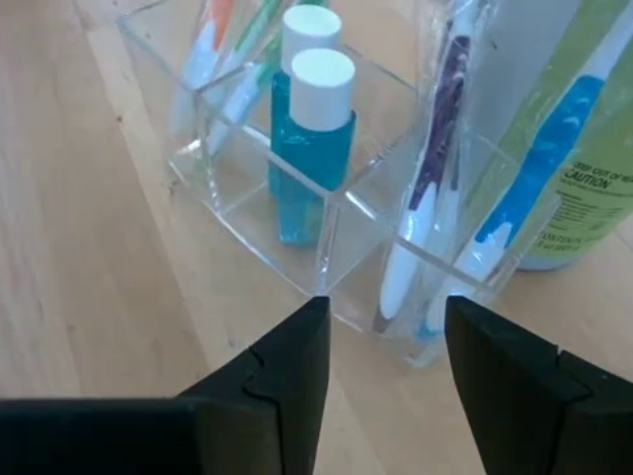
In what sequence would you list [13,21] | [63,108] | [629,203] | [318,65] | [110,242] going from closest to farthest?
[318,65]
[629,203]
[110,242]
[63,108]
[13,21]

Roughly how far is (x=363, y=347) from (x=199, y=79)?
14.8cm

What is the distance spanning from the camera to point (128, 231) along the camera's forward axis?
21.7 centimetres

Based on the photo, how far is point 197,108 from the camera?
179 mm

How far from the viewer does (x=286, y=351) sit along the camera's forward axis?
7.4 cm

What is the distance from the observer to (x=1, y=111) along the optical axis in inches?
9.99

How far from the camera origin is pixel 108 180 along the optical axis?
0.233 meters

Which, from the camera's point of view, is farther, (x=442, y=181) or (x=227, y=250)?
(x=227, y=250)

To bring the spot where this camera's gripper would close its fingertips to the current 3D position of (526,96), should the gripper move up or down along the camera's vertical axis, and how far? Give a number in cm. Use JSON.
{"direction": "up", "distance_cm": 7.0}

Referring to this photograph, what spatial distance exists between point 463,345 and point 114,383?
5.79 inches

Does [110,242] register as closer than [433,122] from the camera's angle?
No

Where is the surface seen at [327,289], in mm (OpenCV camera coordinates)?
(6, 25, 202)

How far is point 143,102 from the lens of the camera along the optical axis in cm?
26.7

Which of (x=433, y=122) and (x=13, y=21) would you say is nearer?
(x=433, y=122)

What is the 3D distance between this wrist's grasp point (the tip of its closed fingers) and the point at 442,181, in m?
0.070

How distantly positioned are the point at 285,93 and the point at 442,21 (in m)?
0.061

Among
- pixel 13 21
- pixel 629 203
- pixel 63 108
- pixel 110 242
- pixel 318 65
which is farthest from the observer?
pixel 13 21

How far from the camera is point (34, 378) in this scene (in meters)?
0.176

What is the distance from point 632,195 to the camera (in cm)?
16.4

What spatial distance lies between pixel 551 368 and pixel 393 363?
0.427ft

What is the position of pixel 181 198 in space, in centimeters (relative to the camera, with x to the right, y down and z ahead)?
(-7.1, -2.0, 23.0)

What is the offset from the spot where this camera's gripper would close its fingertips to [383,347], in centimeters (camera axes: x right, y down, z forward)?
(1.3, 3.1, 8.5)

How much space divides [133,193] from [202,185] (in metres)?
0.036

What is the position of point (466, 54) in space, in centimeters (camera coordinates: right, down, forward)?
(5.0, -6.1, 13.9)

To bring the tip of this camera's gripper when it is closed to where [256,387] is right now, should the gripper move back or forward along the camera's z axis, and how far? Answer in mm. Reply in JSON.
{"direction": "back", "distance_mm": 46}

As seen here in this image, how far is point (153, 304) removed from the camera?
0.646ft

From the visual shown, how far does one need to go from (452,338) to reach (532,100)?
0.101 m
